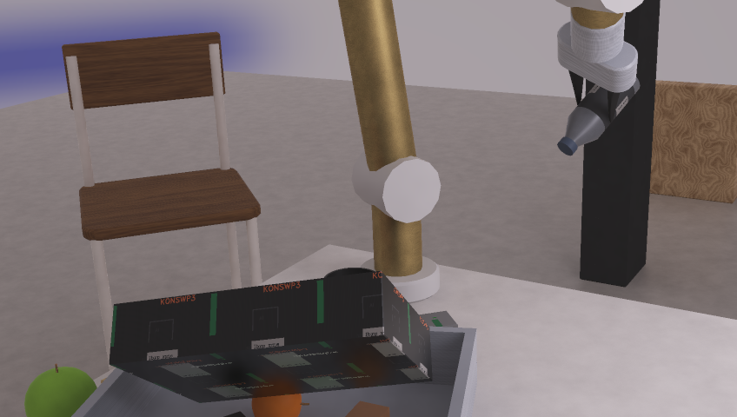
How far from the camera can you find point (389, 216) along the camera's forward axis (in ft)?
4.48

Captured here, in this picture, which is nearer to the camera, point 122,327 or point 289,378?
point 122,327

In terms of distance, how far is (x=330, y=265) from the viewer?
60.72 inches

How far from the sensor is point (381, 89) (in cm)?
129.5

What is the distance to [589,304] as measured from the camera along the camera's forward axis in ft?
4.45

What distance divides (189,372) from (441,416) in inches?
12.27

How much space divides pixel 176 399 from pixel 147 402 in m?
0.04

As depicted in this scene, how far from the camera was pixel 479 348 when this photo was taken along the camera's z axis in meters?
1.24

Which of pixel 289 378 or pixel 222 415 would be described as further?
pixel 222 415

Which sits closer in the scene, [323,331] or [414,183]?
[323,331]

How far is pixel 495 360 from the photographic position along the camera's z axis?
1.21m

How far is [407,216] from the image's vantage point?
1.35 metres

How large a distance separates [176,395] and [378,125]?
45.7cm

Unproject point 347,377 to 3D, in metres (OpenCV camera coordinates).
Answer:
(-0.022, 0.174, 0.967)

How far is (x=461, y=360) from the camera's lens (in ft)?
3.46

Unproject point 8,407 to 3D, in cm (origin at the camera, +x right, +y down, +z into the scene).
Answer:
(-91.3, 50.6, 237.8)

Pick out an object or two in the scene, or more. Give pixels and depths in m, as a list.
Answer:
- bottle (592, 117): 1.483 m
- box (275, 339): 0.850 m

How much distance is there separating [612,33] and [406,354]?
24.76 inches
